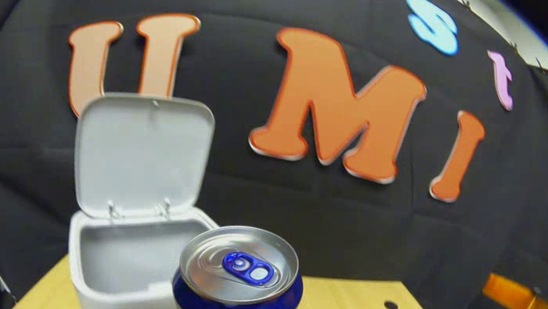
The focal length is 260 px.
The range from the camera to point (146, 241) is 15 inches.
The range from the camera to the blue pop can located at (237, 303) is 3 inches.
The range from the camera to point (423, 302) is 28 inches.
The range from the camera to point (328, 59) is 20 inches.
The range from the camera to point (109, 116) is 12 inches.
